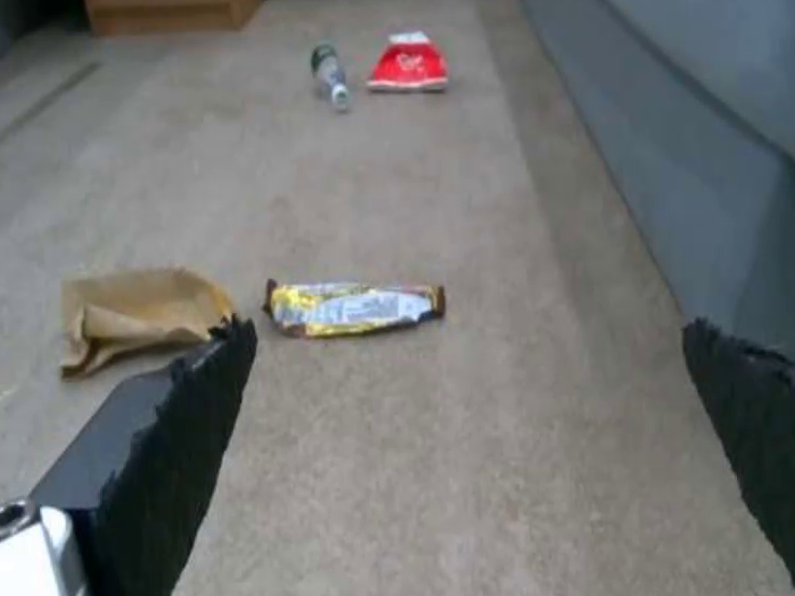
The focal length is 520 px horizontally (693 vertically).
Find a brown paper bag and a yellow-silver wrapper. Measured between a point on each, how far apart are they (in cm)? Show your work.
Brown paper bag: at (131, 311), depth ≈ 53.4 cm
Yellow-silver wrapper: at (354, 308), depth ≈ 57.9 cm
Gap across the image ≈ 22.3 cm
Depth gap = 57.9 - 53.4 = 4.5 cm
Total distance = √(gap across the image² + depth gap²) = √(22.3² + 4.5²) = 22.7 cm
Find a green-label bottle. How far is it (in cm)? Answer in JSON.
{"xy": [328, 73], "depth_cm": 100.4}
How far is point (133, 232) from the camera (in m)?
0.722
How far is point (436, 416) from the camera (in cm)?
48.8
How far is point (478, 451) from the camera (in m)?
0.461
